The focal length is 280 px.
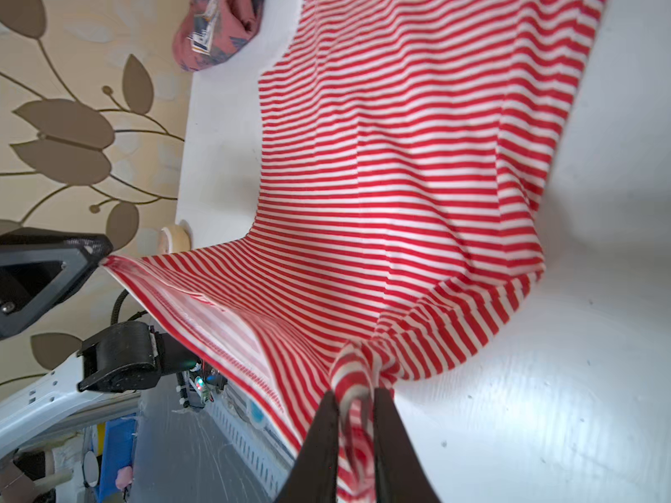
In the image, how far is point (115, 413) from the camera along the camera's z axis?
0.729 metres

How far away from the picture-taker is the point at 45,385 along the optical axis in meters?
0.422

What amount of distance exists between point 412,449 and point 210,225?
0.549 meters

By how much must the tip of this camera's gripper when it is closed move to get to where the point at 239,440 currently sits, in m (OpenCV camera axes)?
(-0.146, 0.209, 0.328)

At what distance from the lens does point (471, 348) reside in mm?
196

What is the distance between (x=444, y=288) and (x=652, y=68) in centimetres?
16.4

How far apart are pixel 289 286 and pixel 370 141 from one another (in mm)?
162

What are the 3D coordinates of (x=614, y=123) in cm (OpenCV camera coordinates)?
(16.3, -7.0, 15.6)

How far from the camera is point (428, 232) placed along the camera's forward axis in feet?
0.729

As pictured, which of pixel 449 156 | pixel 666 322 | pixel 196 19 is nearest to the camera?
pixel 666 322

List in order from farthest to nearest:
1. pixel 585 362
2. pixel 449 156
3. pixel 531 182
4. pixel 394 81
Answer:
pixel 394 81 → pixel 449 156 → pixel 531 182 → pixel 585 362

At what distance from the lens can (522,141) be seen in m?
0.186

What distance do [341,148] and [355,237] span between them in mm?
92

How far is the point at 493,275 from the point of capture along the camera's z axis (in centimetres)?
19.3

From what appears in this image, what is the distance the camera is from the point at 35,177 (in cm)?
58.3

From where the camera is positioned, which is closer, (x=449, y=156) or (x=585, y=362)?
(x=585, y=362)

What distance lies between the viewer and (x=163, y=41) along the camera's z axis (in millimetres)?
674

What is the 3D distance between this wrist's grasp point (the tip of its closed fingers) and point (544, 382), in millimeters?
153

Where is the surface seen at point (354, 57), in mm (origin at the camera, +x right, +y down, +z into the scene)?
(20, -189, 291)

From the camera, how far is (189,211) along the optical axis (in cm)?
62.8

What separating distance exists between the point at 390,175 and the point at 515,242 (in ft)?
0.374

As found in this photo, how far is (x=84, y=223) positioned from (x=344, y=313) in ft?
2.241

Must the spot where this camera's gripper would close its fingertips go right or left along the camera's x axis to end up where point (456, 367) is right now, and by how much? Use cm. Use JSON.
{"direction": "right", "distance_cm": 8.8}

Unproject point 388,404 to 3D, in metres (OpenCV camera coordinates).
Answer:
(0.016, 0.043, 0.085)

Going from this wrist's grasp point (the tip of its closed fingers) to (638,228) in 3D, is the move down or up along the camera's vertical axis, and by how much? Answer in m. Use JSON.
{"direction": "up", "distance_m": 0.061}

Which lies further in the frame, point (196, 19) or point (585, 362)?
point (196, 19)

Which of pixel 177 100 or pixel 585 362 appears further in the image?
pixel 177 100
